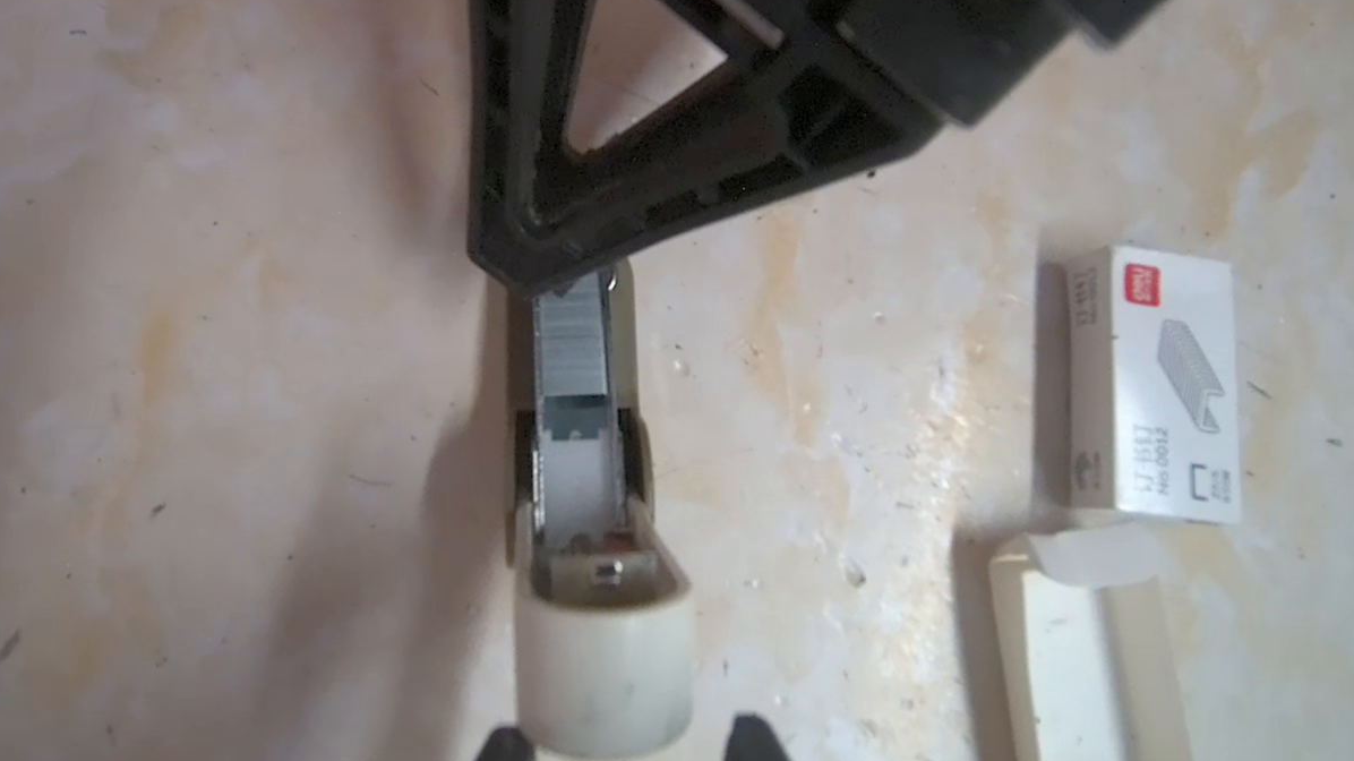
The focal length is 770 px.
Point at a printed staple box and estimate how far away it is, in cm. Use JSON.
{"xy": [1155, 390], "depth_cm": 16.4}
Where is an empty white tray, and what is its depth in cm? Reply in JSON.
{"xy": [1078, 719], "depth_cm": 16.6}
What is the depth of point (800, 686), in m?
0.161
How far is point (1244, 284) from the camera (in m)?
0.190
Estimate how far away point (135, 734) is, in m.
0.145
